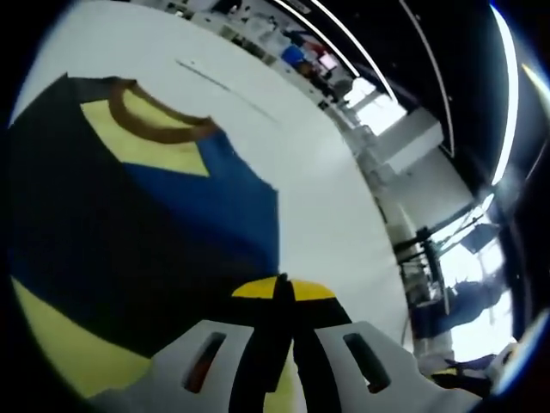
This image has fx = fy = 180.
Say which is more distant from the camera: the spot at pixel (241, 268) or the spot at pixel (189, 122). spot at pixel (189, 122)
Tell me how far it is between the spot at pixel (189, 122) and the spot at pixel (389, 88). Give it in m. 6.399
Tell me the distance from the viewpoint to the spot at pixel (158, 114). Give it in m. 0.139
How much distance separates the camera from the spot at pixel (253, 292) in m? 0.089
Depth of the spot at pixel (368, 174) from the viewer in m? 3.179
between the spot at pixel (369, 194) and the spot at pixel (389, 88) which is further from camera spot at pixel (389, 88)
